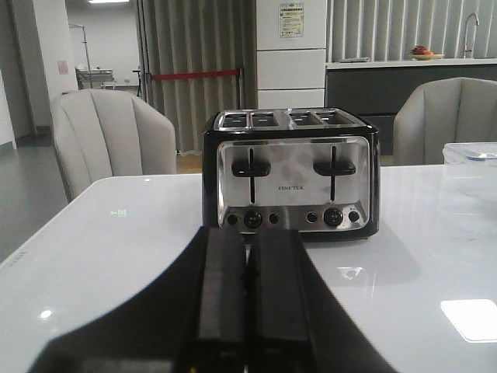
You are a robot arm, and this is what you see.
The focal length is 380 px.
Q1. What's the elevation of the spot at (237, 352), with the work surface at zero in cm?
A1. about 21.7 centimetres

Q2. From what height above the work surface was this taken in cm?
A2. about 27.0 centimetres

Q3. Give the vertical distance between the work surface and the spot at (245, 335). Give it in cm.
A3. about 21.9 centimetres

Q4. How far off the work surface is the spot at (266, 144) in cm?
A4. about 15.5 centimetres

